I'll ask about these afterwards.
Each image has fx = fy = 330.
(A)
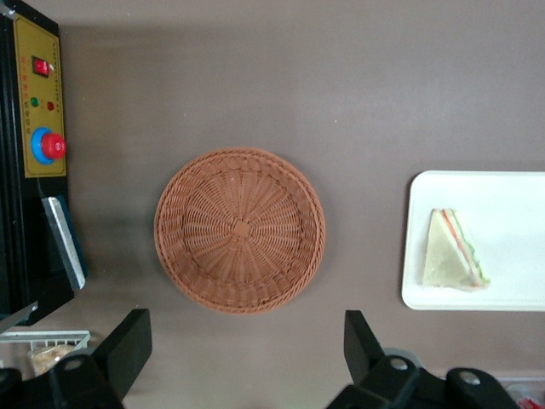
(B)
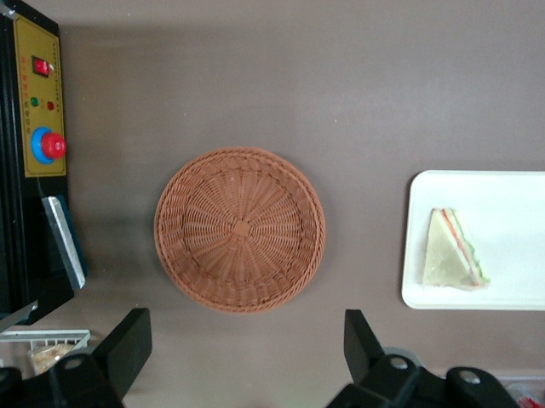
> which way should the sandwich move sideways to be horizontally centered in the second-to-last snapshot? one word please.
left
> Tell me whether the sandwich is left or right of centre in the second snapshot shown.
right
